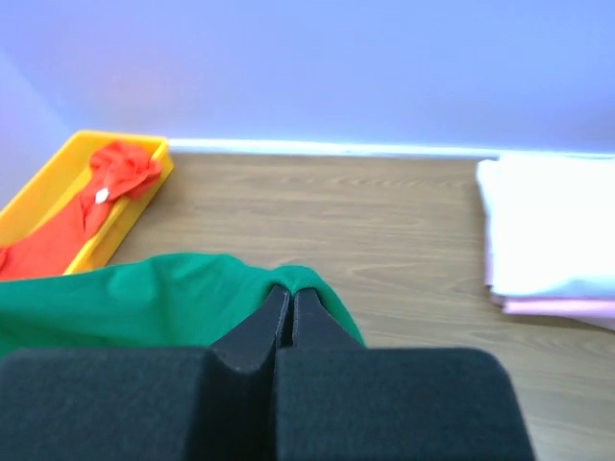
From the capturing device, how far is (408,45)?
51.9cm

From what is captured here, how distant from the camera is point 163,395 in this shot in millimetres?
32

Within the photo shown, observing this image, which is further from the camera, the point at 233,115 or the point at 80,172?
the point at 80,172

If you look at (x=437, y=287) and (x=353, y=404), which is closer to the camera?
(x=353, y=404)

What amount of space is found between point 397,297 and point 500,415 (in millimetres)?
489

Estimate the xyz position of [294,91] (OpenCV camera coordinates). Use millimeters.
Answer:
(-26, -235, 629)

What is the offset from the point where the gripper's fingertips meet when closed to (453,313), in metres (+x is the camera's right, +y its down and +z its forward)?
(0.187, 0.083, 0.326)

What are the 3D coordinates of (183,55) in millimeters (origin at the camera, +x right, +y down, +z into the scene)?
(-213, -297, 626)

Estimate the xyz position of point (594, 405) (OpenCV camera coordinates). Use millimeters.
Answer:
(297, 181, 390)

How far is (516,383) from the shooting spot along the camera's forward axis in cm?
41.6

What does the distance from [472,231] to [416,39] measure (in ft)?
0.910

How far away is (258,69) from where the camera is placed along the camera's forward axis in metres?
0.611

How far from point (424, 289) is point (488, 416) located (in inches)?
19.50

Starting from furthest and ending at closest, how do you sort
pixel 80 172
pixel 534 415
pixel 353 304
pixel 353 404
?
pixel 80 172 > pixel 353 304 > pixel 534 415 > pixel 353 404

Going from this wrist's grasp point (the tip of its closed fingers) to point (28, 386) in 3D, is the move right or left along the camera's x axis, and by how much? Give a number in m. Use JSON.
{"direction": "left", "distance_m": 0.018}

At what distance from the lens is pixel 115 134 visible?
2.503 ft

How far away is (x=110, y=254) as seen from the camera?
0.636 metres

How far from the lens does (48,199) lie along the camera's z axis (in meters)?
0.741

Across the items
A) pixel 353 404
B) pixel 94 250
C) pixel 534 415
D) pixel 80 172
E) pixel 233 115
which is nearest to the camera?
pixel 353 404

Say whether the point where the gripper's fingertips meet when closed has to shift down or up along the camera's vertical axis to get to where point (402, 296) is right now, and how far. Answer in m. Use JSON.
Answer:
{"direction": "down", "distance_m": 0.065}

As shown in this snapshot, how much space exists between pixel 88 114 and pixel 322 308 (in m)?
0.901

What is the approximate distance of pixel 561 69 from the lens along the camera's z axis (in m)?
0.494

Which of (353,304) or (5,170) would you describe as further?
(5,170)

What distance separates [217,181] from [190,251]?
155 mm

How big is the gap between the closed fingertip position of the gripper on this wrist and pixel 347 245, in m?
0.420

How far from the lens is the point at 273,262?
0.573 meters

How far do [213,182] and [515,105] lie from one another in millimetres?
514
